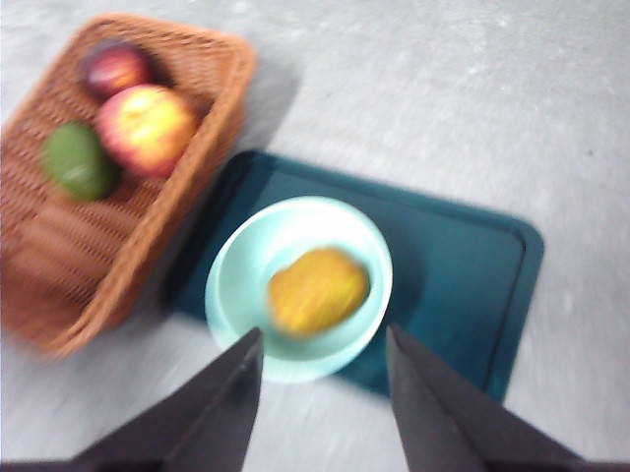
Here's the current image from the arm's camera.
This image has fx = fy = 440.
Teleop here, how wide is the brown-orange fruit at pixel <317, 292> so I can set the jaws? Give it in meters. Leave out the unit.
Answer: 0.052
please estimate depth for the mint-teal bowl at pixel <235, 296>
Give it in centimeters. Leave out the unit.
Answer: 31.0
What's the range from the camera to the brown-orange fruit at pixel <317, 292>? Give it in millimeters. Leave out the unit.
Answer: 295
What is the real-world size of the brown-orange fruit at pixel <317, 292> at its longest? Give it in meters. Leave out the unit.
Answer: 0.073
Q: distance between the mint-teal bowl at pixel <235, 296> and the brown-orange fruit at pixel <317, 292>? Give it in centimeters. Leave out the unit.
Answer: 6.0
